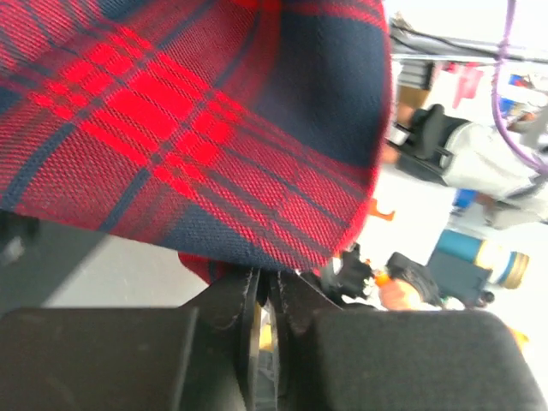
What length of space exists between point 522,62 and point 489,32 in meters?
0.082

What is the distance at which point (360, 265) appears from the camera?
91.7cm

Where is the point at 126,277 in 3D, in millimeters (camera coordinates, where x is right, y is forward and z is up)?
(-139, 329, -68)

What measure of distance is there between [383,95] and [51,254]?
0.258 m

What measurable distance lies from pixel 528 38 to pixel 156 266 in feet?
2.307

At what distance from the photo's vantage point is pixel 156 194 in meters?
0.103

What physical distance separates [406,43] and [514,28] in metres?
0.176

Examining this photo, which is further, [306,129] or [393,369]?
[306,129]

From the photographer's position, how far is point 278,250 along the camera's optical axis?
0.103 m

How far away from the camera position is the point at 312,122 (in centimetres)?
13.1

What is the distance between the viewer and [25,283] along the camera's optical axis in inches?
9.69

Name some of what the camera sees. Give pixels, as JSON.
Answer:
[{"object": "cloth", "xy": [196, 128]}]

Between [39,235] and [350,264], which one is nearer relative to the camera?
[39,235]

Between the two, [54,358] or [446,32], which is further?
[446,32]

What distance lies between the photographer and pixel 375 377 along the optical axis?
3.0 centimetres

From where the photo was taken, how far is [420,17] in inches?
24.84

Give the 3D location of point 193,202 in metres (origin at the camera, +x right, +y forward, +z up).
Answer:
(-0.023, 0.104, 0.002)

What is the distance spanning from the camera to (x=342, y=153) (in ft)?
0.411
